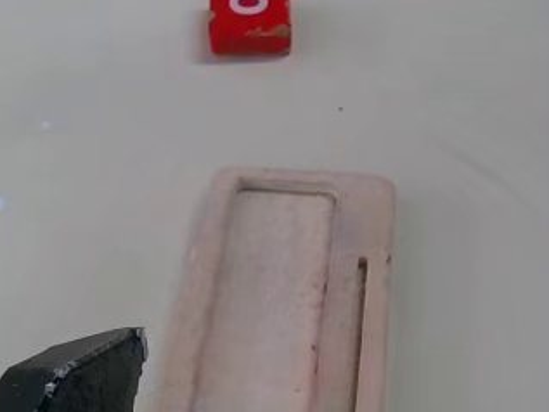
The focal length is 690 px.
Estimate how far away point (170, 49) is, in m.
0.255
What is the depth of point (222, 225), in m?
0.214
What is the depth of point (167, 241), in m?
0.215
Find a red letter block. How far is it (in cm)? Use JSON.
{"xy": [250, 11], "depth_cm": 25.3}
